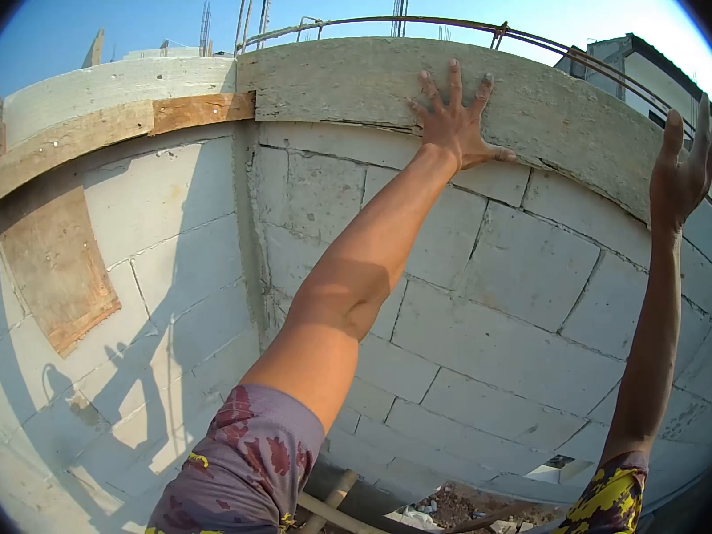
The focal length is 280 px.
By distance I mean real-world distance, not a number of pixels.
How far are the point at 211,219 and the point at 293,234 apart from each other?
0.216 metres

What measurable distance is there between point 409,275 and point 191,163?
0.539m

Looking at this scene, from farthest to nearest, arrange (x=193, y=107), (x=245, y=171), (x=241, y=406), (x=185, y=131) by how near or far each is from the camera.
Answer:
(x=245, y=171)
(x=185, y=131)
(x=193, y=107)
(x=241, y=406)

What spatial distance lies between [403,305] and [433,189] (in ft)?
1.188

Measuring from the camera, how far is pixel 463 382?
609mm

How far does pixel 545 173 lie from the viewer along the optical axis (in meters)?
0.350

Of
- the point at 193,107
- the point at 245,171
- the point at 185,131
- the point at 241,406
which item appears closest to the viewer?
the point at 241,406

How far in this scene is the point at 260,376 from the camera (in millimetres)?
180

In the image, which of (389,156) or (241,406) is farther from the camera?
(389,156)

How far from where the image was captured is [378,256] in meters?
0.242

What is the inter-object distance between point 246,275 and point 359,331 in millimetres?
637

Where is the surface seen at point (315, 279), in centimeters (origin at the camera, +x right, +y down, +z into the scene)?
(-3.4, 1.1, 22.6)

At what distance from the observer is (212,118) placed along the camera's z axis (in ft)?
1.439

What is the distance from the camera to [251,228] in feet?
2.365

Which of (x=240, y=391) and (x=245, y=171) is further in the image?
(x=245, y=171)

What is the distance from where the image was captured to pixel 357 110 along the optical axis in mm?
419

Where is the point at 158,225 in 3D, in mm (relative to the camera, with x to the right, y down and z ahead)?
(-424, -92, 475)

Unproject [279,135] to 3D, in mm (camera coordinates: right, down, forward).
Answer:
(-174, -305, 563)

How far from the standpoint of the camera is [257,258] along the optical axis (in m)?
0.767

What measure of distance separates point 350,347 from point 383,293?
0.221 feet

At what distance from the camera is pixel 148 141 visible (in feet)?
1.263

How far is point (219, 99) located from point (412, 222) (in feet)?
1.560
